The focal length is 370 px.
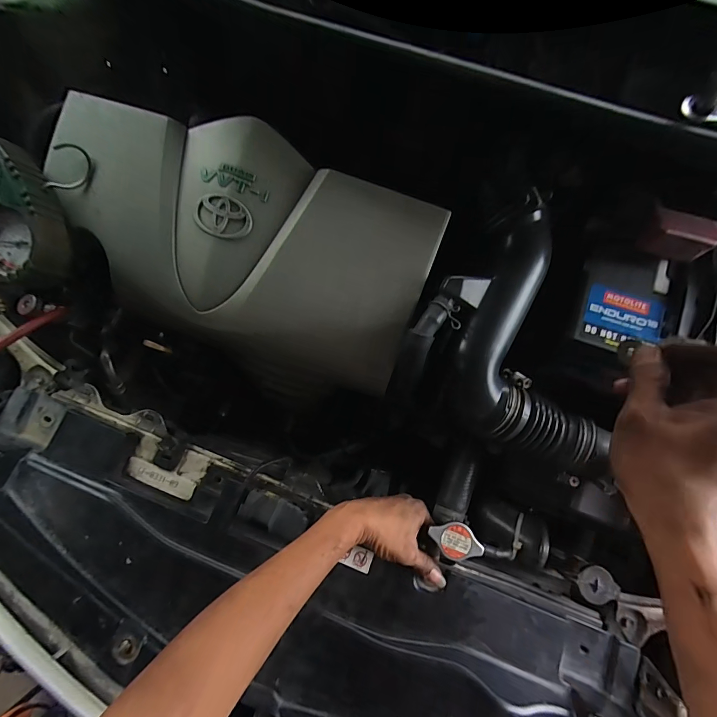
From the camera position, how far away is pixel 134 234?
43.8 centimetres

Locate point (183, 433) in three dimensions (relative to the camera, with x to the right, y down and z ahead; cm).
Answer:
(-25.9, 11.1, 54.3)

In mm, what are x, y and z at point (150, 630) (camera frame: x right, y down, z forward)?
(-241, 316, 426)

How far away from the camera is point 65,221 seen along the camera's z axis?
436 mm

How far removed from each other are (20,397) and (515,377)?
653 millimetres

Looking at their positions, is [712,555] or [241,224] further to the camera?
[241,224]

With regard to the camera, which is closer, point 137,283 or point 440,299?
point 440,299

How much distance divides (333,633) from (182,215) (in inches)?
20.31

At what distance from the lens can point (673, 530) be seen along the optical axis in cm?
23.1

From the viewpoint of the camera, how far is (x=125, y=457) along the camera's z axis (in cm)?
50.5

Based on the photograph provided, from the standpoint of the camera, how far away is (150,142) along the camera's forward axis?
41.6cm

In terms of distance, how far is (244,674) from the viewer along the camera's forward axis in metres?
0.30

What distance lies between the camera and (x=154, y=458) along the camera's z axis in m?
0.51

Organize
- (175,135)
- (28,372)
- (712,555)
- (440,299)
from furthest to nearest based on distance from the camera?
(28,372)
(175,135)
(440,299)
(712,555)

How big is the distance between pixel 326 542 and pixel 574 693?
0.34 meters

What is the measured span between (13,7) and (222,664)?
85.4 cm

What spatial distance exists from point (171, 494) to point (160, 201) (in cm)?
37.1

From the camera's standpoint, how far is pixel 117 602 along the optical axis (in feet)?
1.40

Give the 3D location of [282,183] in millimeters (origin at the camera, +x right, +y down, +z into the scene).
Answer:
(-84, -192, 404)

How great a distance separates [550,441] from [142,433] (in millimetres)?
527

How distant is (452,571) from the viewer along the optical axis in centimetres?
45.3

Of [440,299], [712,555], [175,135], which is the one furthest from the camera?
[175,135]

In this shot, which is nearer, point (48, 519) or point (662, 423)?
point (662, 423)
